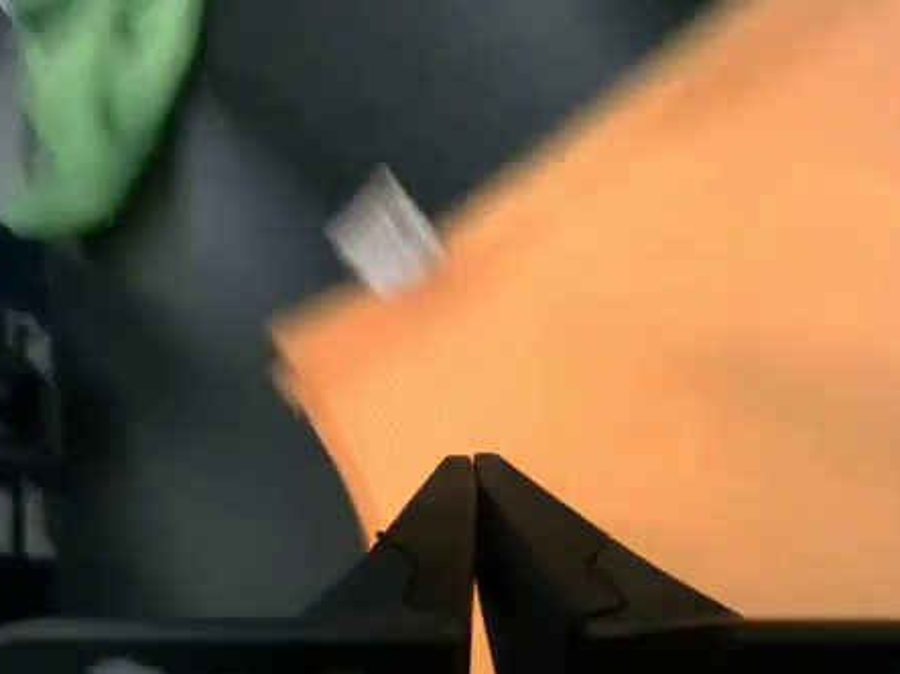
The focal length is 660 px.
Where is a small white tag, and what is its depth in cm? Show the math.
Location: (382, 234)
Endpoints: (352, 267), (417, 209)
Size in pixels = √((417 - 352)² + (267 - 209)²) = 87 px
Actual size ≈ 2.6 cm
Distance = focal length × actual size / size in pixels = 660 × 2.6 / 87 = 19.7 cm
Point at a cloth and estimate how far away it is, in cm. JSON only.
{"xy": [106, 49], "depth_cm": 30.9}
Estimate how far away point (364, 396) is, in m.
0.175
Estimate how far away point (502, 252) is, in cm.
16.1
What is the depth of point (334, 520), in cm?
17.5
